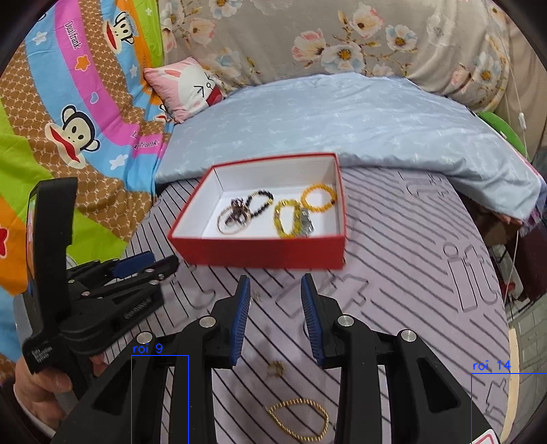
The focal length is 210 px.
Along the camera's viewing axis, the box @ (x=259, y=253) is 9.8 in out.
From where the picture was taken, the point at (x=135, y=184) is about 18.7 in away.
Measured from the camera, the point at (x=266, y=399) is 6.6 in away.
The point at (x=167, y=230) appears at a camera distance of 14.8 in.
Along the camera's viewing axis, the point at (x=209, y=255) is 10.9 in out.
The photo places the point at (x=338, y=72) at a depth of 33.1 in.
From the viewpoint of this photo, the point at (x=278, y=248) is 9.3 in away.
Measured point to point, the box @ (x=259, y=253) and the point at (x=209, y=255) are 3.0 in apart.
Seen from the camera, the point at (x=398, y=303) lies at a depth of 8.0 in.
